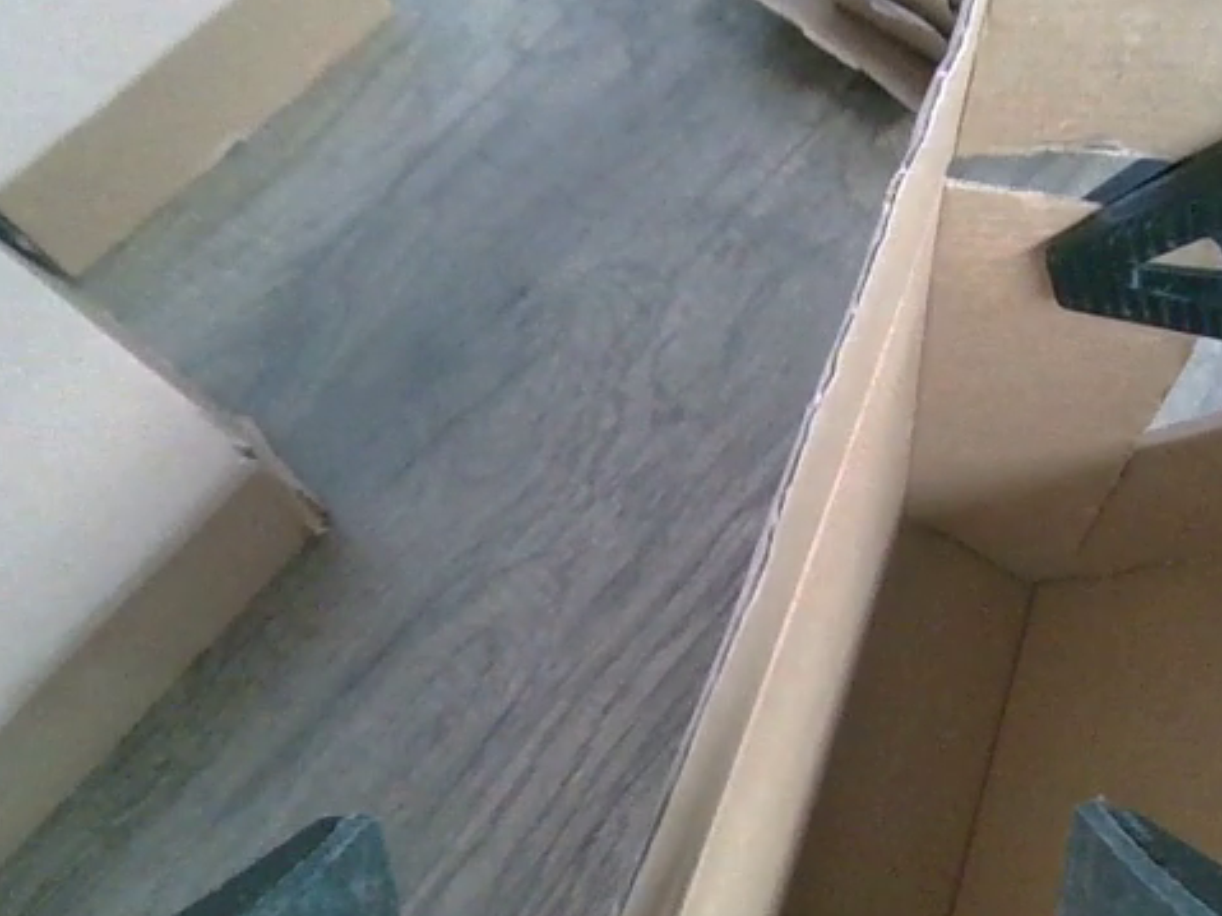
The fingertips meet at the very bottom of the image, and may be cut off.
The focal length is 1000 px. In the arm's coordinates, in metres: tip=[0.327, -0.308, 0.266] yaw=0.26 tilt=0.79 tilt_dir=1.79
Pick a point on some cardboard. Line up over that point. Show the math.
Cardboard: at (90, 519)
Spot straight below the gripper: (705, 880)
Error right in the picture ≈ -0.187 m
Error up in the picture ≈ 0.103 m
Picture right, in the arm's axes = (cos(yaw), sin(yaw)) = (cos(0.26), sin(0.26)) = (0.966, 0.257)
Picture up, in the arm's axes = (-sin(yaw), cos(yaw)) = (-0.257, 0.966)
Move = error right * picture right + error up * picture up = -0.187 * (0.966, 0.257) + 0.103 * (-0.257, 0.966) = (-0.207, 0.051) m
Goal = tip + move = (0.327, -0.308) + (-0.207, 0.051) = (0.120, -0.257) m
Distance to move = sqrt((-0.207)^2 + 0.051^2) = 0.213 m
Lined up already (within 0.02 m)? 0.213 >= 0.02, so no
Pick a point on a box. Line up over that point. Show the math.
Box: at (85, 67)
Spot straight below the gripper: (705, 880)
Error right in the picture ≈ -0.230 m
Error up in the picture ≈ 0.284 m
Picture right, in the arm's axes = (cos(yaw), sin(yaw)) = (cos(0.26), sin(0.26)) = (0.966, 0.257)
Picture up, in the arm's axes = (-sin(yaw), cos(yaw)) = (-0.257, 0.966)
Move = error right * picture right + error up * picture up = -0.230 * (0.966, 0.257) + 0.284 * (-0.257, 0.966) = (-0.295, 0.215) m
Goal = tip + move = (0.327, -0.308) + (-0.295, 0.215) = (0.032, -0.093) m
Distance to move = sqrt((-0.295)^2 + 0.215^2) = 0.365 m
Lined up already (within 0.02 m)? 0.365 >= 0.02, so no
